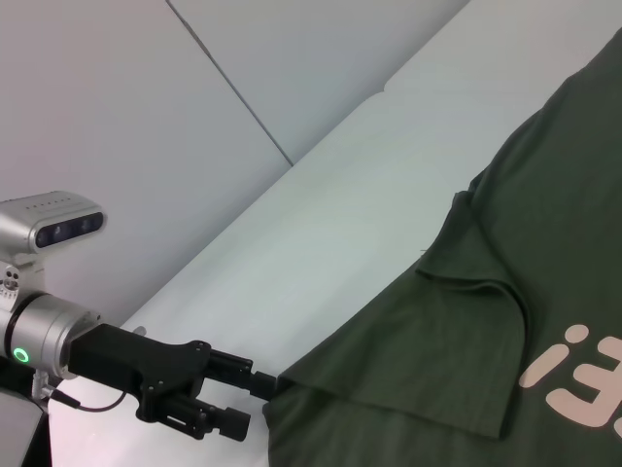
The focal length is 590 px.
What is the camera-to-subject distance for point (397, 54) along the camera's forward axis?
84.7 cm

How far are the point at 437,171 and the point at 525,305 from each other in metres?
0.22

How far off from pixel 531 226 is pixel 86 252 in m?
0.54

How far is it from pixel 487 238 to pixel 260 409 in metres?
0.22

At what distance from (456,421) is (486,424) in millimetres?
20

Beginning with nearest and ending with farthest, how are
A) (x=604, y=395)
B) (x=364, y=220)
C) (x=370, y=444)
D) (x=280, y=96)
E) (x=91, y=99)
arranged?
(x=604, y=395) → (x=370, y=444) → (x=364, y=220) → (x=91, y=99) → (x=280, y=96)

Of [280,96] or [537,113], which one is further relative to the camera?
[280,96]

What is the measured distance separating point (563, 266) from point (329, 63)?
510mm

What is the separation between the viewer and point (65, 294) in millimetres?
747

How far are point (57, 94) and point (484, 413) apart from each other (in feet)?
1.87

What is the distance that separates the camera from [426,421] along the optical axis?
36.4 cm

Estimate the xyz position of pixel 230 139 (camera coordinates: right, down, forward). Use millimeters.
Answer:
(-112, -127, 777)

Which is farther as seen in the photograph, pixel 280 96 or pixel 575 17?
pixel 280 96

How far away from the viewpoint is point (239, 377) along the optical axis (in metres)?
0.47

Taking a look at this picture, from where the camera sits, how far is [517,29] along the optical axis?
2.274 ft

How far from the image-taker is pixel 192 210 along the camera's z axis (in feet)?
2.57

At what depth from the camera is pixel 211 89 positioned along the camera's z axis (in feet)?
2.44

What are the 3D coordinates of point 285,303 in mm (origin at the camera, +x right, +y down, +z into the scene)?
(-29, 64, 563)

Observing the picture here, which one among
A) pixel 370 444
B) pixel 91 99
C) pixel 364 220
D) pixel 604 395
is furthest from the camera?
pixel 91 99

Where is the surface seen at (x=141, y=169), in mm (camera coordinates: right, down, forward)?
(-218, -83, 738)

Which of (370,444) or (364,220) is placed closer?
(370,444)

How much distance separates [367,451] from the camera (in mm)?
374

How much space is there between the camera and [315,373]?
444mm
